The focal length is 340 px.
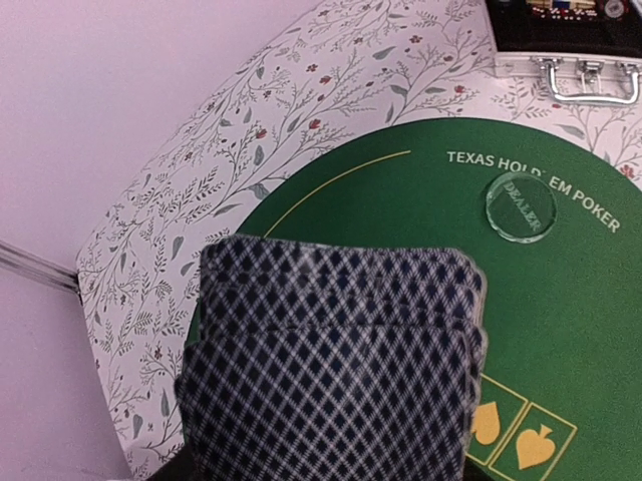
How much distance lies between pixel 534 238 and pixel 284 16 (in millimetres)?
496

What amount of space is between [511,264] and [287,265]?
22.5 cm

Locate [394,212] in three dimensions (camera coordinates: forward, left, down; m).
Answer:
(0.289, -0.065, -0.020)

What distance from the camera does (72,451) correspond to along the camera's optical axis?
30.2cm

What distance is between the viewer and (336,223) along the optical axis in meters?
0.309

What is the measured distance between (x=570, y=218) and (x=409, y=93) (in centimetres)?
20.7

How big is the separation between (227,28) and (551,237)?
19.81 inches

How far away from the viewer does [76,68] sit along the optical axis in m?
0.349

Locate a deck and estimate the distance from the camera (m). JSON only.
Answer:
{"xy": [331, 362], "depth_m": 0.056}

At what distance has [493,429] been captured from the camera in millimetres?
191

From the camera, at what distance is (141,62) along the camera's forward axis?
0.405 metres

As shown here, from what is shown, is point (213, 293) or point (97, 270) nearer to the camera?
point (213, 293)

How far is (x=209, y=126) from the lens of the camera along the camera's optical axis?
0.465m

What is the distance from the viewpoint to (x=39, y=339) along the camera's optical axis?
0.388 meters

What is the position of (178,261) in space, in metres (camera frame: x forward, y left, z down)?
(0.385, 0.168, 0.029)

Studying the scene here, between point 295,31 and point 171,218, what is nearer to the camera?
point 171,218

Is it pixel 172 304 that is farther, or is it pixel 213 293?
pixel 172 304

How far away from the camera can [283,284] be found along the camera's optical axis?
6.3cm
